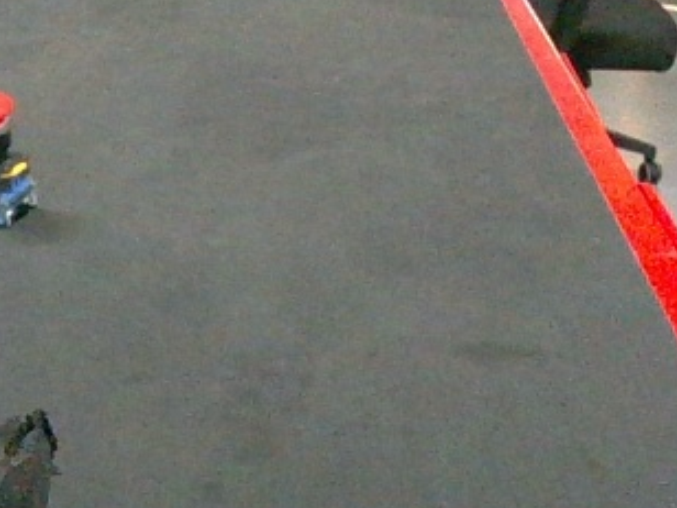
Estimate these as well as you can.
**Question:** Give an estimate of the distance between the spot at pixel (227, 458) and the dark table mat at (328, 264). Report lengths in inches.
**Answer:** Straight line: 6.6 inches.

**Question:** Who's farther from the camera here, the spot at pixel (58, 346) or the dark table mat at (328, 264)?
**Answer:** I think the dark table mat at (328, 264).

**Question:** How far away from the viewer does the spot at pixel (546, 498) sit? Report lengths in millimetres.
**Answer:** About 382 millimetres from the camera.

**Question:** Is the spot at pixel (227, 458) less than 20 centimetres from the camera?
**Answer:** no

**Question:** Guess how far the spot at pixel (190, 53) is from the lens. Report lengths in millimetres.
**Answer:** That's 851 millimetres.

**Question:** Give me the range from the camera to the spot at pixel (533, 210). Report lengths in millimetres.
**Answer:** That's 600 millimetres.

